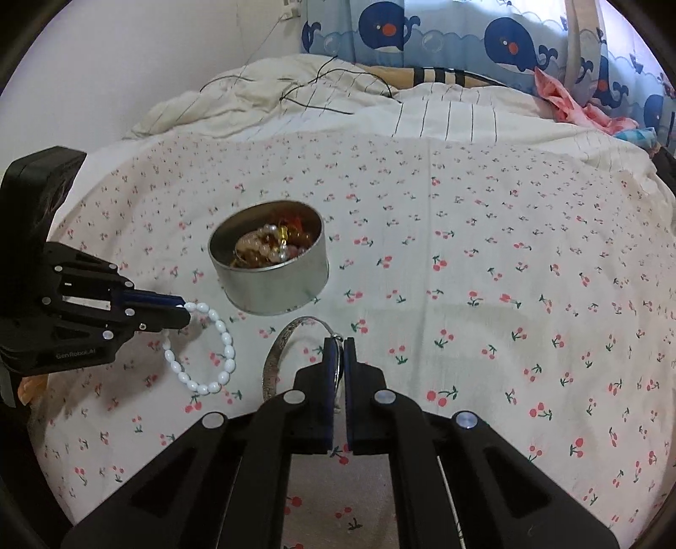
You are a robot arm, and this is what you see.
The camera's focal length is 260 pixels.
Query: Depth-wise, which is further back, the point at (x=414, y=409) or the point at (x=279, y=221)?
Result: point at (x=279, y=221)
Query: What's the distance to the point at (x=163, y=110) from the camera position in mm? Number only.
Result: 484
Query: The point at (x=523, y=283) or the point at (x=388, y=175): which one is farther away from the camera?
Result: point at (x=388, y=175)
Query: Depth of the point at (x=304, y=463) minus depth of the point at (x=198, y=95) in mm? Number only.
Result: -410
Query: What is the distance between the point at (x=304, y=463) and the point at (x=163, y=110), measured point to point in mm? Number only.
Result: 845
